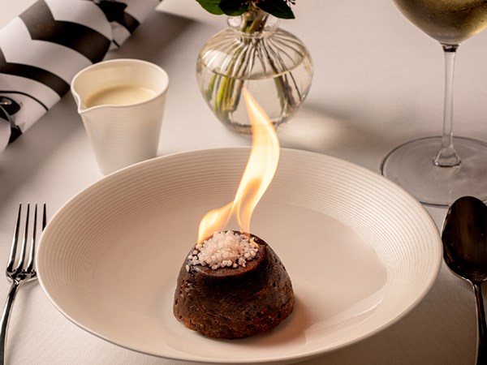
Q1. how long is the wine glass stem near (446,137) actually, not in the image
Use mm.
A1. I make the wine glass stem near (446,137) about 90 mm.

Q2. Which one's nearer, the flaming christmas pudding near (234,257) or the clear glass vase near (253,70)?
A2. The flaming christmas pudding is closest.

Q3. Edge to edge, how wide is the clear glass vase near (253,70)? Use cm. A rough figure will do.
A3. roughly 9 cm

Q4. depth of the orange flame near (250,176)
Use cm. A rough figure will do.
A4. Looks like 72 cm.

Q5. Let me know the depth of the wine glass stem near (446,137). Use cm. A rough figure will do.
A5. Maybe 84 cm.

